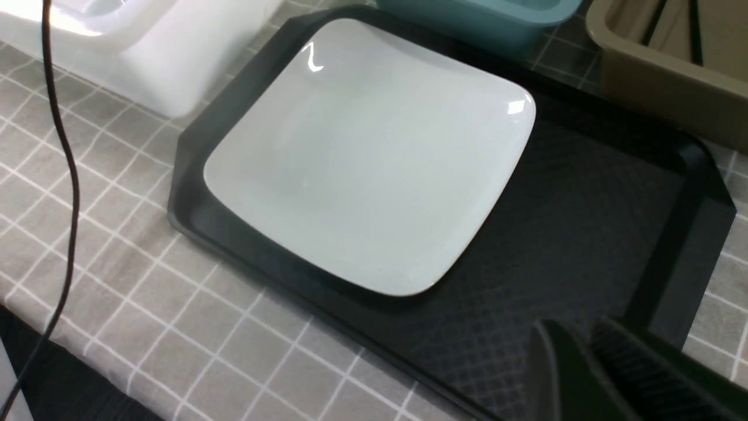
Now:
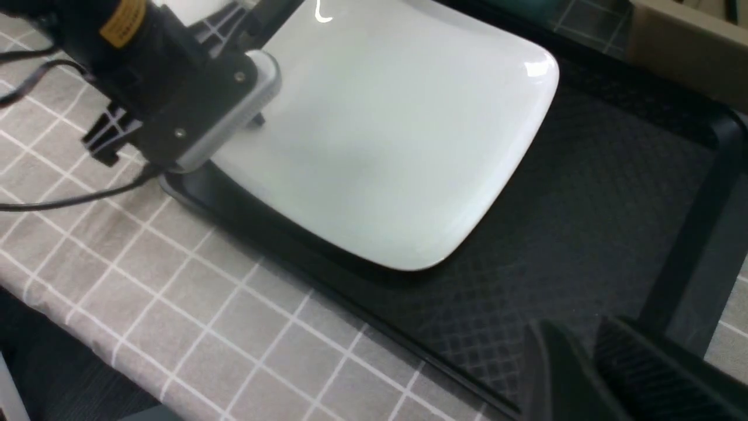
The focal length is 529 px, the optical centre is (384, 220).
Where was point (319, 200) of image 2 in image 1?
[317, 233]
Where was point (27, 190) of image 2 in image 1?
[47, 231]
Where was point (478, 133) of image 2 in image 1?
[463, 166]
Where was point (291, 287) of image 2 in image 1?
[292, 315]
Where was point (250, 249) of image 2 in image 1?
[254, 280]
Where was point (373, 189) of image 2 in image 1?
[367, 220]
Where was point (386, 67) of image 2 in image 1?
[377, 107]
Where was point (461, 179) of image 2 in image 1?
[448, 209]
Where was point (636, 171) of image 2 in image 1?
[610, 197]
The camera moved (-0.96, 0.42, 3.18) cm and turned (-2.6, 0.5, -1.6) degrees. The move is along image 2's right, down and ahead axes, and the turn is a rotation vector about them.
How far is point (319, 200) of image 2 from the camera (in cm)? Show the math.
Same point in image 1: (317, 233)
Lens distortion: small
With the camera's turn undone = (317, 233) rotated by (2.6, -0.5, 1.6) degrees = (312, 207)
Parallax in x = 312 - 319 = -7 px, too small to triangulate
Depth ≈ 41.7 cm
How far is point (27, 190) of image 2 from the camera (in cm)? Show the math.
Same point in image 1: (47, 231)
Lens distortion: small
With the camera's turn undone = (47, 231) rotated by (2.6, -0.5, 1.6) degrees = (40, 197)
Parallax in x = 40 - 27 = 13 px
Pixels from centre = 40 - 384 = -344 px
Depth = (focal length · move right - pixels from centre · move ahead) / parallax = (529 · (-0.96) - (-344) · 3.18) / 13 = (-507.84 - (-1093.92)) / 13 = 586.08 / 13 = 45.1 cm
